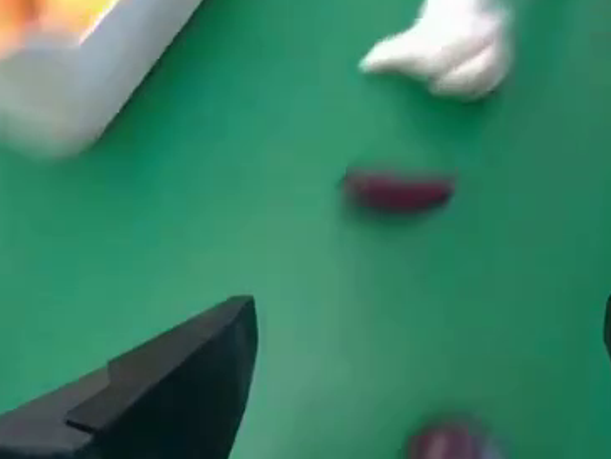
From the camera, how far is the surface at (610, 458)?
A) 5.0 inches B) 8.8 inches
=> B
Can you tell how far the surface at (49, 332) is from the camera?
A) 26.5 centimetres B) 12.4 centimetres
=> A
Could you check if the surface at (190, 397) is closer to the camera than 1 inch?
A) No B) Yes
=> A
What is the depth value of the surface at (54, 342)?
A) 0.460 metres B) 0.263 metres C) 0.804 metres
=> B
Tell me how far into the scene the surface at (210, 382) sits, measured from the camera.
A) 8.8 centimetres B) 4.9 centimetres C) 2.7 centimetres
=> A
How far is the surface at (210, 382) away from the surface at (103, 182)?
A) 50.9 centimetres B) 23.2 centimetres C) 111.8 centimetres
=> B
